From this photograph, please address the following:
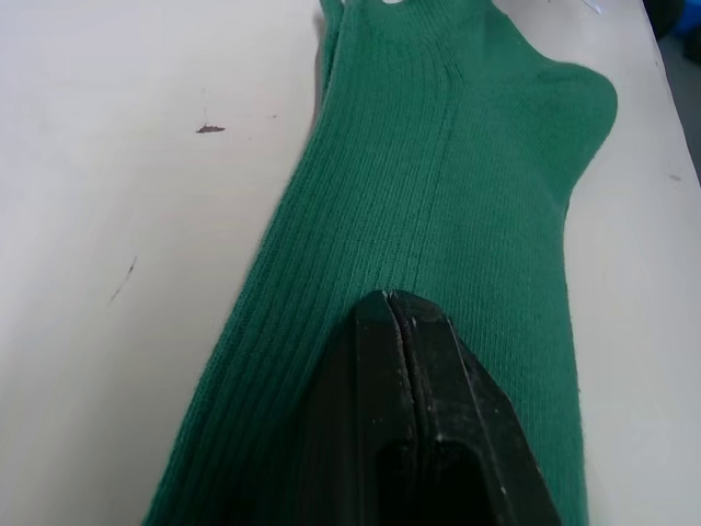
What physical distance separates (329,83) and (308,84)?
0.037 feet

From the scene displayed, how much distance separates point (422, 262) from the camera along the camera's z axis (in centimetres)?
10.1

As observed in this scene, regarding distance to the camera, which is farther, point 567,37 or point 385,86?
point 567,37

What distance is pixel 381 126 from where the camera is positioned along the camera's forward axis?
117mm

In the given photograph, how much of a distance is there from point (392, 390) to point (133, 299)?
0.06 metres

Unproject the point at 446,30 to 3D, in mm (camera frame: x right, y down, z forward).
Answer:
(33, -80, 147)

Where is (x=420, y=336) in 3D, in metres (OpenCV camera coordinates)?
(0.011, 0.012, 0.069)

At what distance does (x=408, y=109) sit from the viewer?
0.12 m

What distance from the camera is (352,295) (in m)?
0.09

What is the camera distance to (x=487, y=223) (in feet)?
0.36

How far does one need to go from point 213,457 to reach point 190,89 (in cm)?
10.3

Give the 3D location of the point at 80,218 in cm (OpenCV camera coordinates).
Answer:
(-6.5, -1.1, 10.2)

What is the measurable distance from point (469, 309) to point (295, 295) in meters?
0.04

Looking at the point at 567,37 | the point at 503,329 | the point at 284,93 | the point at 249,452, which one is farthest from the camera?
the point at 567,37

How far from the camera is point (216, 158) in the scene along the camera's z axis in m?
0.12

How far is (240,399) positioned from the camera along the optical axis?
0.07 m

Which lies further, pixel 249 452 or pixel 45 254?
pixel 45 254

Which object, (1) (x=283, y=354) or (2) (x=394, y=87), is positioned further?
(2) (x=394, y=87)

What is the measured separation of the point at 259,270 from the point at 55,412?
47 millimetres

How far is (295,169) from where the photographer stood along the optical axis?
0.11m

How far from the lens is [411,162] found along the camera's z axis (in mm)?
114

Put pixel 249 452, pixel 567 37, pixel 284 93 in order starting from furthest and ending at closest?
pixel 567 37 > pixel 284 93 > pixel 249 452
